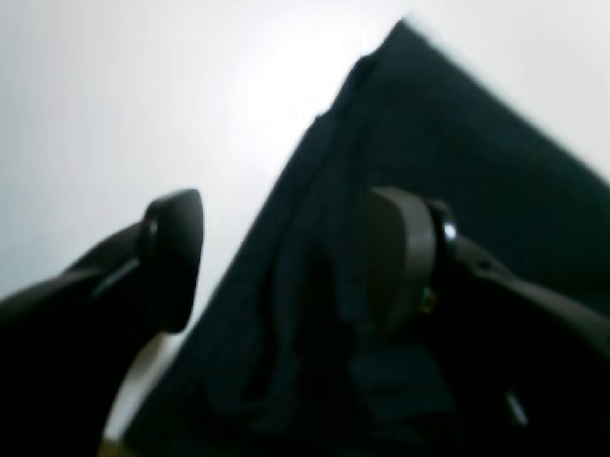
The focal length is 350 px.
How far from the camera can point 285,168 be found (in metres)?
0.161

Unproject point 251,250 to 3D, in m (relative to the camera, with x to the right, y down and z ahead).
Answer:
(-0.024, 0.010, 0.150)

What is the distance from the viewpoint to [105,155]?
147 mm

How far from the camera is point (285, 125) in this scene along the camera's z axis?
0.164 m

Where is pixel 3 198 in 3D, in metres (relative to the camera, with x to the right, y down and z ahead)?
(-0.126, -0.012, 0.137)

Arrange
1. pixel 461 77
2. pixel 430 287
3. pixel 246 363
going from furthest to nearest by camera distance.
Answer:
1. pixel 461 77
2. pixel 246 363
3. pixel 430 287

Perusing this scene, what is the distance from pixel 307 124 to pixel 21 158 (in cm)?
12.6

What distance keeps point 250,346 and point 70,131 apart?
0.121 m

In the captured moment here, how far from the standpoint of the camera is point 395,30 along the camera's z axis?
0.596 feet

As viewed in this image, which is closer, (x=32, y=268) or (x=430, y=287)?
(x=430, y=287)

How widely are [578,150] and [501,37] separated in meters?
0.074

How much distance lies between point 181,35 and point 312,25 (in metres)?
0.063

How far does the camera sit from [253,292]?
14.1 cm

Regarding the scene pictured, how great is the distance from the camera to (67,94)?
0.146 metres

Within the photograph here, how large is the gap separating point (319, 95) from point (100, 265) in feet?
0.433

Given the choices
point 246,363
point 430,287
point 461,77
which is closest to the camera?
point 430,287

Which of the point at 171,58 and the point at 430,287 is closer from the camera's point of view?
the point at 430,287

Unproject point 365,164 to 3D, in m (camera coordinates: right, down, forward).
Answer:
(0.029, -0.031, 0.169)

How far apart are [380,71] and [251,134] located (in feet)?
0.246

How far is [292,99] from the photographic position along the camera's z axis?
16.6 centimetres

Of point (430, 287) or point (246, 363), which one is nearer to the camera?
point (430, 287)

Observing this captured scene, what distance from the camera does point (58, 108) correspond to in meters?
0.145

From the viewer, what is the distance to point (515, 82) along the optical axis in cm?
19.1
